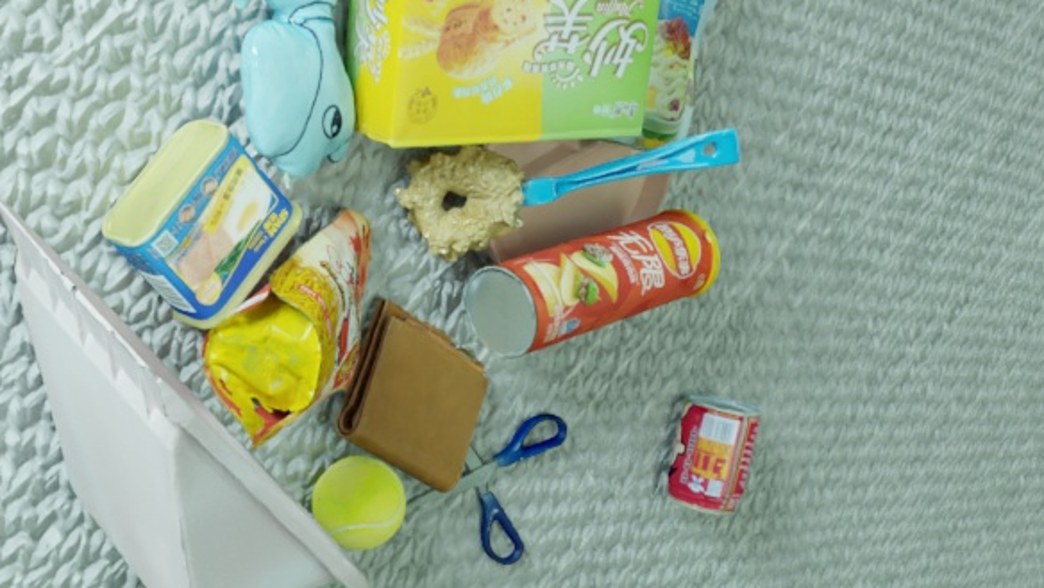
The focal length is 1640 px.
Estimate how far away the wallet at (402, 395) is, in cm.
118.2
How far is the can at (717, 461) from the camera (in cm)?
143.1
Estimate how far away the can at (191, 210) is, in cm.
100.3
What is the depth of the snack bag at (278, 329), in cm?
103.6
